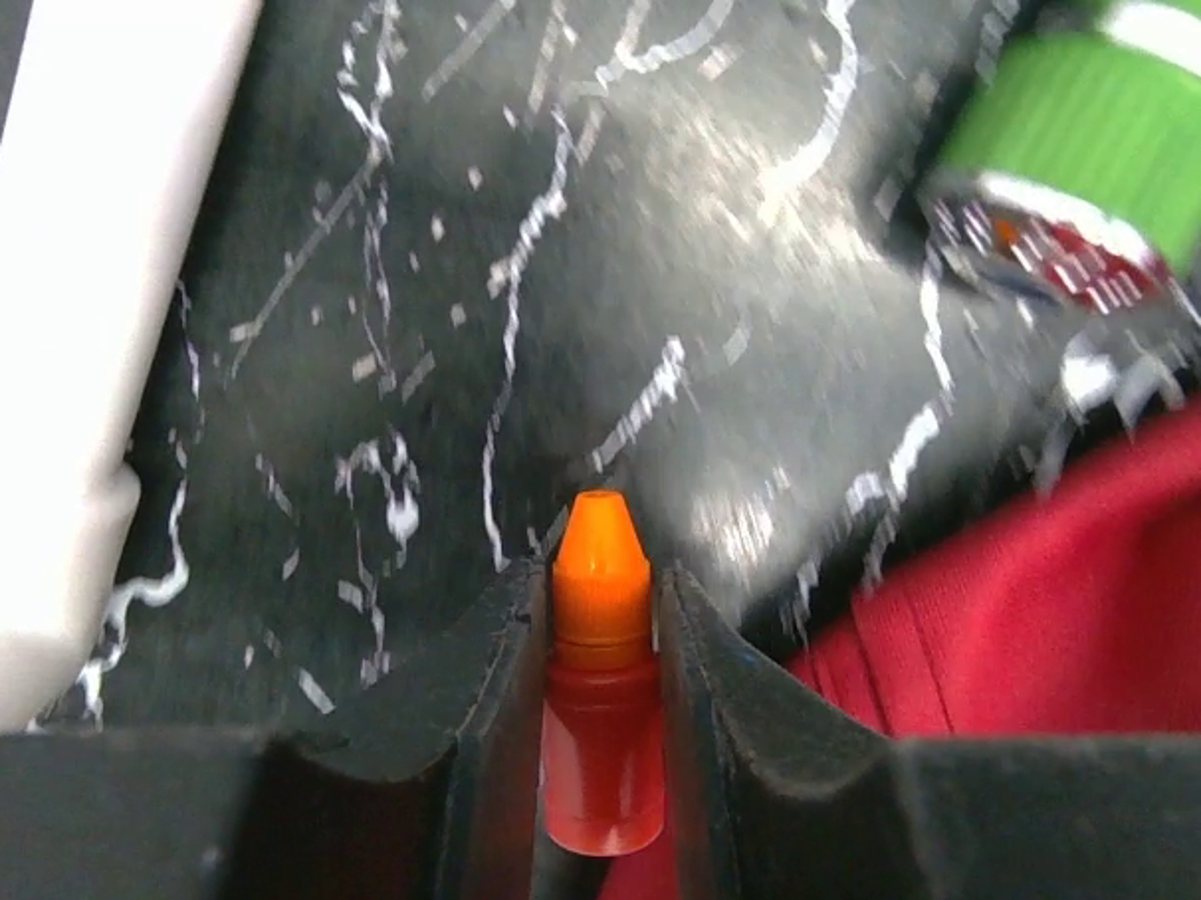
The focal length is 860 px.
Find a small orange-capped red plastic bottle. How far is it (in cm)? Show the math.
Location: (603, 758)
Endpoints: (602, 492), (602, 855)
Size in the image = 855 − 492 = 363 px
Actual size ≈ 6.0 cm
Distance from the camera = focal length × actual size ÷ size in the image = 860 × 6.0 ÷ 363 = 14.2 cm
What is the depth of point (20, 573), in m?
0.132
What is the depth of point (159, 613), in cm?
16.4
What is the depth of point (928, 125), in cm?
14.4
